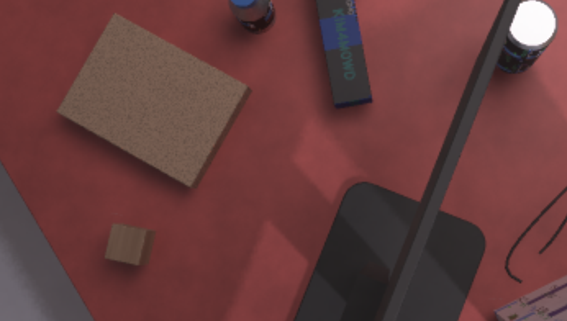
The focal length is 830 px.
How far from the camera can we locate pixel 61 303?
193.0 cm

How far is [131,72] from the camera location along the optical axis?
3.165 feet

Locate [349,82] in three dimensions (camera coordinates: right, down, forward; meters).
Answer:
(0.074, -0.087, 0.926)

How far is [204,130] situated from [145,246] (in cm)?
14.5

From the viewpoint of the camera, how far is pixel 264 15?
0.926 metres

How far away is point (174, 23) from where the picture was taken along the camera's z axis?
996mm

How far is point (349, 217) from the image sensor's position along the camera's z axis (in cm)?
93.9

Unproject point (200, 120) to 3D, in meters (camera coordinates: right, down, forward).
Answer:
(-0.092, -0.045, 0.949)

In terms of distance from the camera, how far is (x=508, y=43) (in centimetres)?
82.6

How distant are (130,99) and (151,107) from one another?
0.026 m

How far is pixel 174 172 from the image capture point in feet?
3.111

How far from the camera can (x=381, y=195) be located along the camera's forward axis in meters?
0.936

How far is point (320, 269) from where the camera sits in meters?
0.938

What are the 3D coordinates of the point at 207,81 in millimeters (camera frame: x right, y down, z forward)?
(-85, -90, 952)
